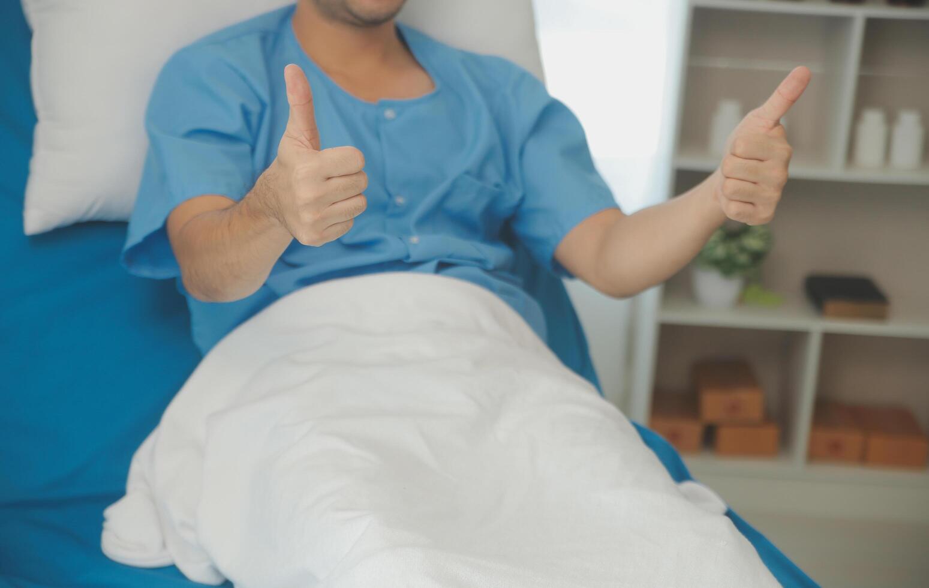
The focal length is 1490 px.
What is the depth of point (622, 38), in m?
2.695
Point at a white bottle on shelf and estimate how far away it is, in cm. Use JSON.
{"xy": [871, 138], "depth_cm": 269.1}
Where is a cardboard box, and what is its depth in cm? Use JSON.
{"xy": [727, 392], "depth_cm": 282.8}
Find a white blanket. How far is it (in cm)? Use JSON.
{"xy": [409, 459], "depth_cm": 168.0}
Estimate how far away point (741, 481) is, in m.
2.858
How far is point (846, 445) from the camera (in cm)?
285.5
